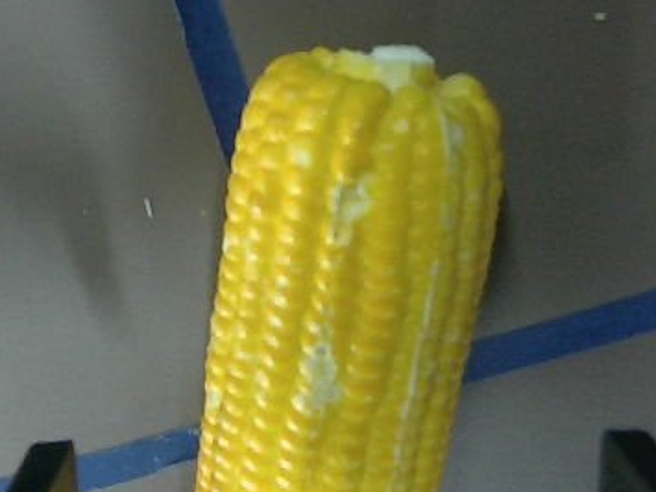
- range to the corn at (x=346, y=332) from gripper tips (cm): 2.9
